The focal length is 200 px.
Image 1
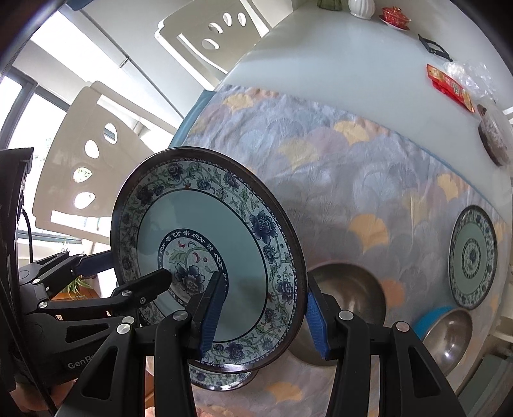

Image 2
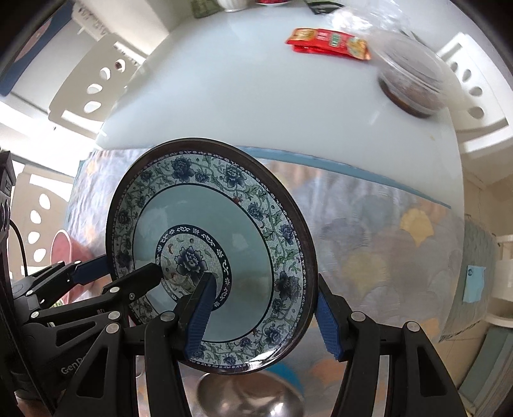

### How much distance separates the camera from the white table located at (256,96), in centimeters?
25.6 centimetres

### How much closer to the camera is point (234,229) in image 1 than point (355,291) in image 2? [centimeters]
8.7 centimetres

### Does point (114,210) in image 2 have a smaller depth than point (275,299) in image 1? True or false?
false

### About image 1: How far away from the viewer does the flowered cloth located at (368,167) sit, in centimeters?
24.5 centimetres

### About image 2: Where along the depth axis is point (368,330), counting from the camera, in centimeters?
6.4 centimetres

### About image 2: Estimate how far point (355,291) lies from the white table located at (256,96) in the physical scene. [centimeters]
30.4 centimetres

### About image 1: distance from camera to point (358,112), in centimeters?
25.5 centimetres

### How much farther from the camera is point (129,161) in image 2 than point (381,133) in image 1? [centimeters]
4.5 centimetres

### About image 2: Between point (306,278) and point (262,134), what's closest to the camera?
point (306,278)

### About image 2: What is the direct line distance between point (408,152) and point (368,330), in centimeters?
26.9 centimetres

